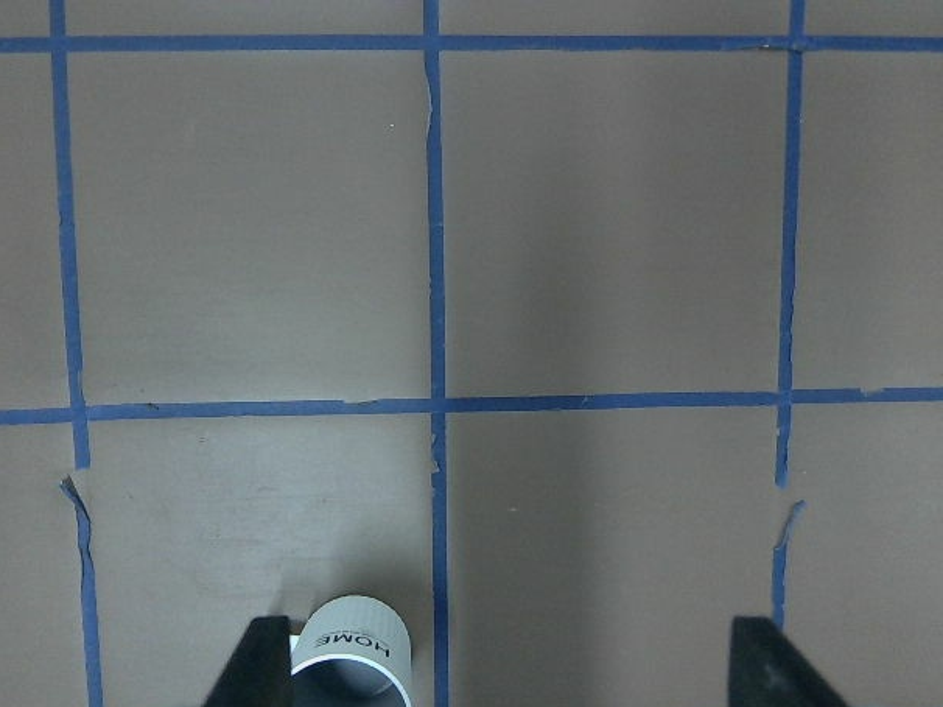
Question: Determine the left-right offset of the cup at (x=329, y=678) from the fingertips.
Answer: left 9.5 centimeters

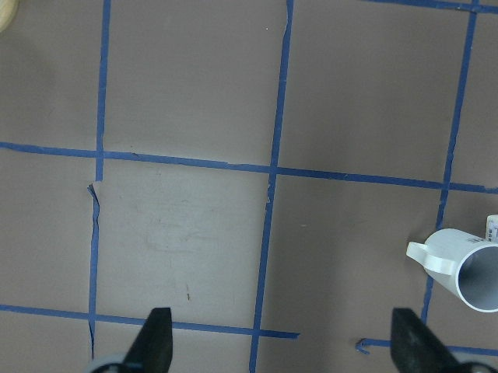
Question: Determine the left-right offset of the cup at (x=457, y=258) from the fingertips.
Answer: right 22.9 centimeters

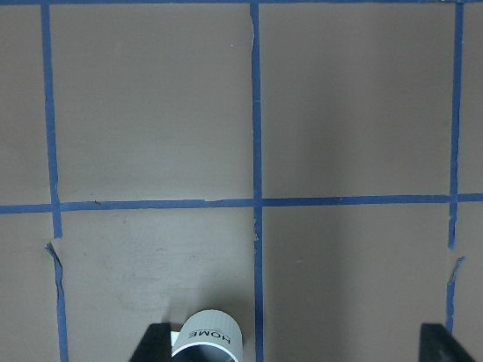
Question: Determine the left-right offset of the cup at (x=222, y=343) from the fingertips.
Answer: left 5.4 centimeters

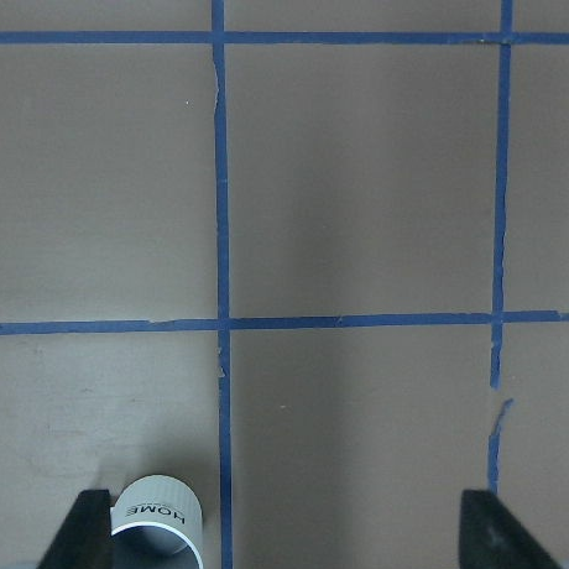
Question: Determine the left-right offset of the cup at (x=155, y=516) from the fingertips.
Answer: left 7.4 centimeters

